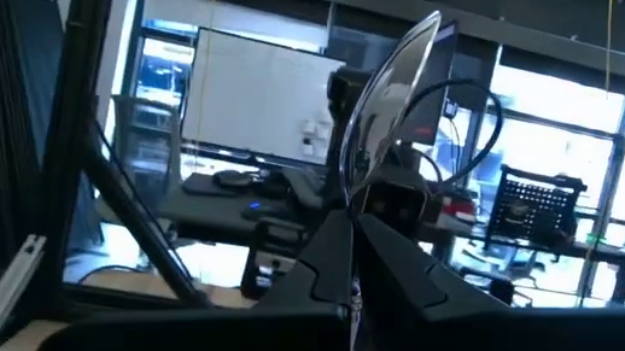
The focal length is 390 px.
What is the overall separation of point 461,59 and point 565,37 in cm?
98.7

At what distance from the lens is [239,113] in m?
3.02

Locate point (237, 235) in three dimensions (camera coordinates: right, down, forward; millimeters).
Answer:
(-172, 138, 905)

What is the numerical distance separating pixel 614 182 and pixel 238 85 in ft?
12.13

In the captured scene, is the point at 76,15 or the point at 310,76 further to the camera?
the point at 310,76

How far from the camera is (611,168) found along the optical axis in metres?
3.67

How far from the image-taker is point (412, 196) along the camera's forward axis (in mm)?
292

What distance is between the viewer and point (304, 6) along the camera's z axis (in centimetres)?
329.6

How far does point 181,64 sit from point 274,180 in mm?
2337

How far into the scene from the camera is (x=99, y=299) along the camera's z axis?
552 mm

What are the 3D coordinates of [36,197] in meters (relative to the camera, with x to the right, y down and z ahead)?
(-0.341, 0.027, 0.489)

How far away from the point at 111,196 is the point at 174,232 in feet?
1.35

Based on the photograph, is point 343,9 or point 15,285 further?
point 343,9

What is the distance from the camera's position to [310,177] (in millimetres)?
1259

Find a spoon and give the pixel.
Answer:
(386,87)

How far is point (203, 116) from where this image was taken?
9.852 feet

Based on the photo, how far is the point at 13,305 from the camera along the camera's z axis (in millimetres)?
499

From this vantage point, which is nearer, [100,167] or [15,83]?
[100,167]
